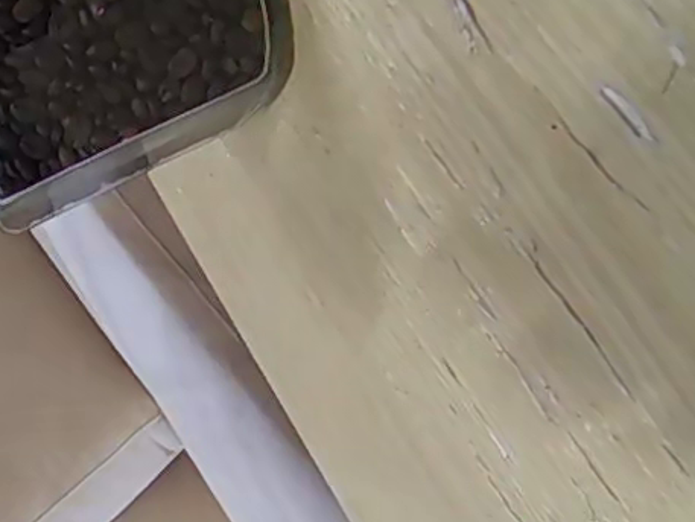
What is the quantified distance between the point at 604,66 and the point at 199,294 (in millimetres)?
463

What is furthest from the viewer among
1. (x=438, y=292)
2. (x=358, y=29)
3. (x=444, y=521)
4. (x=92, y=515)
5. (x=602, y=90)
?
(x=92, y=515)

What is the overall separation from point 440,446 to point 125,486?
25.9 cm

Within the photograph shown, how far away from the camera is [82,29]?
0.25 meters

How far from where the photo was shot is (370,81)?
0.28 meters

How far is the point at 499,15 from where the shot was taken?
0.22 meters

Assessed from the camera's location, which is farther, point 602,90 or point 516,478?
point 516,478

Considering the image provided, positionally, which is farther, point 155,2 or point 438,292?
point 438,292

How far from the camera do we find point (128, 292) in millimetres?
621

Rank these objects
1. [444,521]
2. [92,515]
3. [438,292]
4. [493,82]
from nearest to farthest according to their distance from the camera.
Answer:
[493,82]
[438,292]
[444,521]
[92,515]

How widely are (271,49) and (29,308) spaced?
1.272 feet

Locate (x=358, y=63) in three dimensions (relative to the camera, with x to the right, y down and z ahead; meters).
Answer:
(0.001, -0.062, 0.280)

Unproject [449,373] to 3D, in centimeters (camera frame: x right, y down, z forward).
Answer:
(3.5, 4.2, 32.9)

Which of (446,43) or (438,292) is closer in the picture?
(446,43)

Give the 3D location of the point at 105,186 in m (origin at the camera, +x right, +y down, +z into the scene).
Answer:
(-0.087, -0.028, 0.294)

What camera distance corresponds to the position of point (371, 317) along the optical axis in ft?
1.18

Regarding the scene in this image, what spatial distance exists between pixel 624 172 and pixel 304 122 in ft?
0.46

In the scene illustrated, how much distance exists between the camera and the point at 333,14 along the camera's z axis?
0.28 m

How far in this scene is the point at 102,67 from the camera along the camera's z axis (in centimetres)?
25.8

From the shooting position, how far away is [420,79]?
25.9cm

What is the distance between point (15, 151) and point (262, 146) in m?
0.14

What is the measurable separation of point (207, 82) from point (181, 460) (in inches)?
13.29

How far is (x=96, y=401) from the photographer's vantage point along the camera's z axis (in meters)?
0.57
